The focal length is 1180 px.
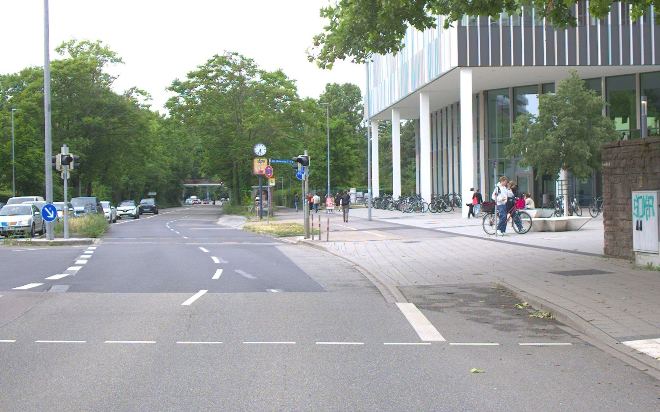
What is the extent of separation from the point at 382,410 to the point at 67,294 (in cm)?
1065

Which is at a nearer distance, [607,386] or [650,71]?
[607,386]

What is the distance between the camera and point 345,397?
883 centimetres

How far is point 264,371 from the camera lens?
33.2 feet

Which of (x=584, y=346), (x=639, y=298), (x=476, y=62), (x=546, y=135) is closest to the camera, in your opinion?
(x=584, y=346)

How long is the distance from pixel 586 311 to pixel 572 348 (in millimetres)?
2640

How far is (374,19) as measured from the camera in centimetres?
1886

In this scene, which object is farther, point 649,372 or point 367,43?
point 367,43

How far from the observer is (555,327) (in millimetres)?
13980

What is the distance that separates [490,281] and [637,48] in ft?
155

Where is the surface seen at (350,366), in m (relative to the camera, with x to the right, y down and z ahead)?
(0.20, 1.46, 10.50)

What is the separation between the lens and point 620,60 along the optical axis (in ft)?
209

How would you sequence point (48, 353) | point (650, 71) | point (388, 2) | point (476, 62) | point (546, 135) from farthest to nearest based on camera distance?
point (650, 71) > point (476, 62) > point (546, 135) > point (388, 2) > point (48, 353)

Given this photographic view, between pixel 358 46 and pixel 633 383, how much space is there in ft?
34.8

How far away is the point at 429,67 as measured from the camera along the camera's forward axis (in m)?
75.1

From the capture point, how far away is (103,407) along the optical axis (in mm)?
8340

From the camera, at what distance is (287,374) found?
9.91 metres

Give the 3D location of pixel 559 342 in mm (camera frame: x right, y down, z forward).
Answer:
(2456, 1478, 12469)

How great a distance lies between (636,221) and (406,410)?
51.6 feet

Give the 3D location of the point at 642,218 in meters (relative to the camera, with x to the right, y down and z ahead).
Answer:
(6.03, 0.32, 22.56)

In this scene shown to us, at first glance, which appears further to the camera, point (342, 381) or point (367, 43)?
point (367, 43)

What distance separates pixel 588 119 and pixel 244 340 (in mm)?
37948

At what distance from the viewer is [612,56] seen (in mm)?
63588
